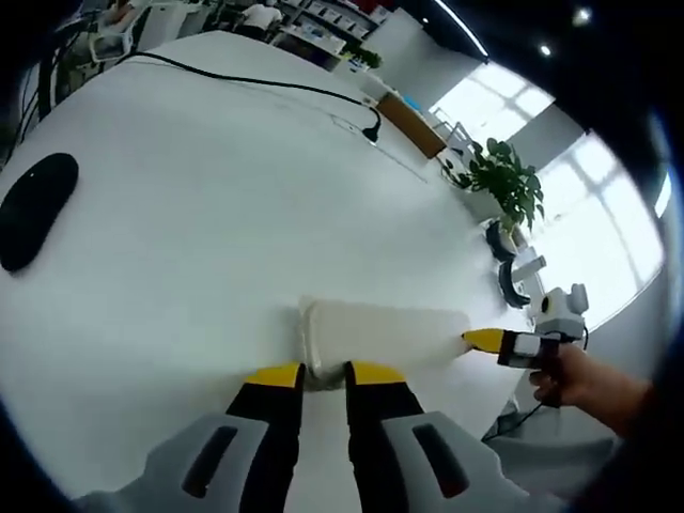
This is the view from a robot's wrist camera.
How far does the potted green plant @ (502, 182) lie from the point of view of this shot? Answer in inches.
26.8

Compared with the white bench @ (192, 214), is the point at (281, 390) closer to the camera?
yes

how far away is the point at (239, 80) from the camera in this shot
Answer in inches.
10.0

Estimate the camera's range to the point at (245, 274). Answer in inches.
5.7

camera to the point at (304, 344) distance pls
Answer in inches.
4.7

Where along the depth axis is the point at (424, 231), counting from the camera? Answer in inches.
14.1

